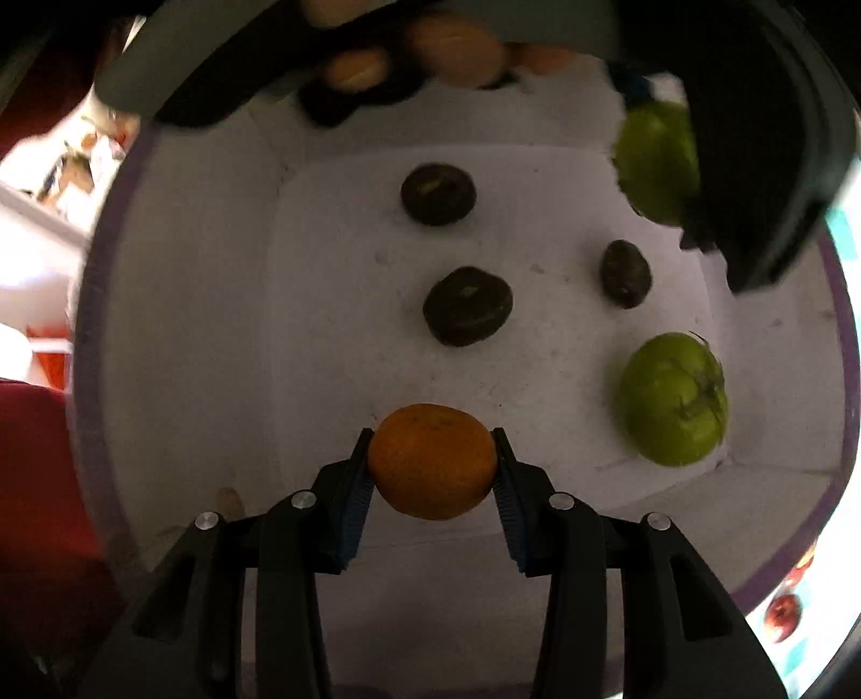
Query: From the camera's view, which side of the green tomato-like fruit at x=674, y=408 faces away from the orange at x=431, y=457, left or right, so a sideways reach there won't hit the orange at x=431, y=457?
Result: right
Query: To reach the green tomato-like fruit at x=674, y=408 starting at the orange at x=431, y=457, which would be the wrong way to move in the image, left or right?
Result: left
